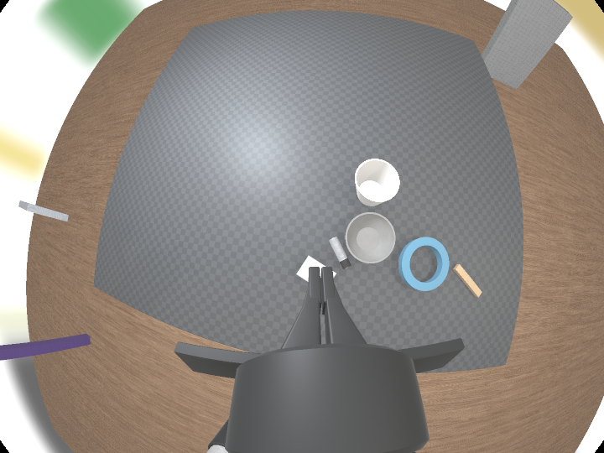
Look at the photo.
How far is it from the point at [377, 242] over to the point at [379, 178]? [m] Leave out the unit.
0.13

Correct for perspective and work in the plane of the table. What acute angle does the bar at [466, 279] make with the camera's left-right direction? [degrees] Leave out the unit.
46

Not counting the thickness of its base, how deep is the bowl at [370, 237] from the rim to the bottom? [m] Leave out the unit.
0.03

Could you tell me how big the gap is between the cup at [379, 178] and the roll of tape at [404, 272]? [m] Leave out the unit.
0.10

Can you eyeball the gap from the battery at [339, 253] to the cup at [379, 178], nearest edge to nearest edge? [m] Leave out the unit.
0.09

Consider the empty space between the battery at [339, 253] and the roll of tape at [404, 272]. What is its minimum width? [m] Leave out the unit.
0.10

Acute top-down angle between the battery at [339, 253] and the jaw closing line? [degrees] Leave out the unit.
64

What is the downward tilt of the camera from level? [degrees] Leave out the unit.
78

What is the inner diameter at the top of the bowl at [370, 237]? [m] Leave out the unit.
0.09

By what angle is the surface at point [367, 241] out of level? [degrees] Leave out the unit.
0

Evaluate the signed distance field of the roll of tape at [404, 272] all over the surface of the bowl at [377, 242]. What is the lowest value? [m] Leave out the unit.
0.03

